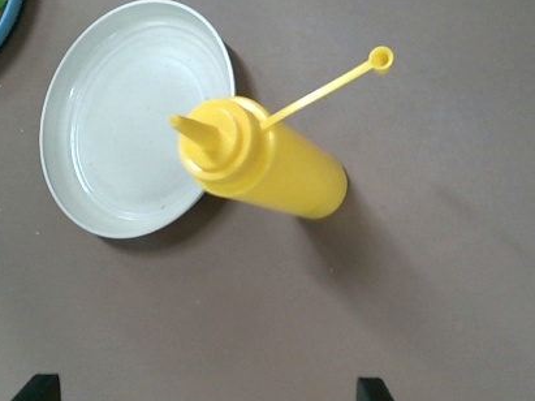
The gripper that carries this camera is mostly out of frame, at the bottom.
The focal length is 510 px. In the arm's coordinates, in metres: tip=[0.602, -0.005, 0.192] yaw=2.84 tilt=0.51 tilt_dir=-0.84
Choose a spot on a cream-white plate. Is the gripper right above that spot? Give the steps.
Cream-white plate: at (152, 59)
Where the gripper would land: (352, 329)
Offset right in the image ≈ -0.160 m
Offset up in the image ≈ 0.221 m
Image right, in the arm's axes = (cos(yaw), sin(yaw)) = (cos(2.84), sin(2.84)) = (-0.955, 0.297)
Image up, in the arm's axes = (-sin(yaw), cos(yaw)) = (-0.297, -0.955)
Move = offset right * image right + offset up * image up = -0.160 * (-0.955, 0.297) + 0.221 * (-0.297, -0.955) = (0.087, -0.259) m
Target = tip + move = (0.602, -0.005) + (0.087, -0.259) = (0.689, -0.264) m
Length of the move = sqrt(0.087^2 + (-0.259)^2) = 0.273 m
Lined up (within 0.02 m)? 0.273 >= 0.02, so no
